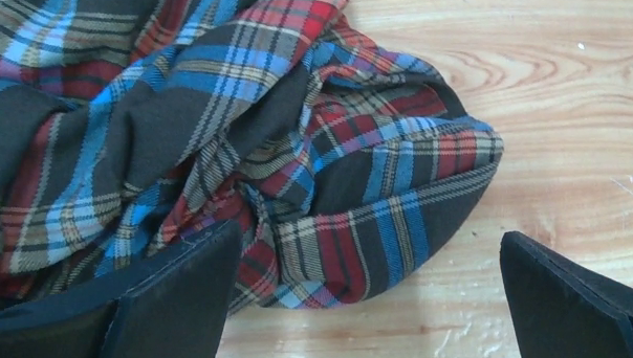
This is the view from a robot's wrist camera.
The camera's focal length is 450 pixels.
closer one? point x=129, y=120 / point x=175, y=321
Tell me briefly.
Point x=175, y=321.
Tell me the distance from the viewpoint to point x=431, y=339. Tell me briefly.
Approximately 7.8 in.
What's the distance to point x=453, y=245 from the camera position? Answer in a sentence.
It's 8.3 in away.
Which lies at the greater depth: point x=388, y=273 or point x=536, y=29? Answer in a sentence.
Point x=536, y=29 is further.
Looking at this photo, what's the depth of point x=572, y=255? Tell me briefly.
7.9 in, roughly.
